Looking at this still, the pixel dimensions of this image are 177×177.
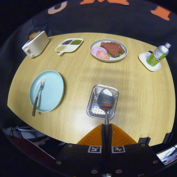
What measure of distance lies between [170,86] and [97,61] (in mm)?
426

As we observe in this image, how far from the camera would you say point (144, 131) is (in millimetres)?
224

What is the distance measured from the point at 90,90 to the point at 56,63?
253mm

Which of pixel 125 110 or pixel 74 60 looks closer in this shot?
pixel 125 110

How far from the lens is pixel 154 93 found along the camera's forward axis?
0.888 feet

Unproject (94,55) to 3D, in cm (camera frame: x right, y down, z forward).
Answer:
(2.2, -17.3, 34.1)

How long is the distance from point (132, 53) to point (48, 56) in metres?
0.498

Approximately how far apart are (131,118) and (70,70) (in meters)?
0.348

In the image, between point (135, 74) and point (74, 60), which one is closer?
point (135, 74)

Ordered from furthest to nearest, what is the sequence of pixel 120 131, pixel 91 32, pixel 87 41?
pixel 91 32 → pixel 87 41 → pixel 120 131

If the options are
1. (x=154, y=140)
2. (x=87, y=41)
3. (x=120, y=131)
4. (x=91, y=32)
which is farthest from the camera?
(x=91, y=32)

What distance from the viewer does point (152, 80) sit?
291mm

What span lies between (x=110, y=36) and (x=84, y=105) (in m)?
0.530

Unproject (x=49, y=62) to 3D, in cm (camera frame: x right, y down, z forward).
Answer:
(-22.8, -16.3, 39.7)

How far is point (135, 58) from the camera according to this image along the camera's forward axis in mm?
345

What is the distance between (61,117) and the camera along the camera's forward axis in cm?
29.0

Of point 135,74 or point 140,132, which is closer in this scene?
point 140,132

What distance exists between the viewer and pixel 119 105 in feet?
0.917

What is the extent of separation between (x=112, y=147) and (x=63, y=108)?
27.1 cm

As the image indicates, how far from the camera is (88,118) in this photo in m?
0.280

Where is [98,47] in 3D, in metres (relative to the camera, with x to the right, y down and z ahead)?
(0.041, -0.247, 0.368)

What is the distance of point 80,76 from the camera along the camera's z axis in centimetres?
34.2

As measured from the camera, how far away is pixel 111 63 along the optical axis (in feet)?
1.143
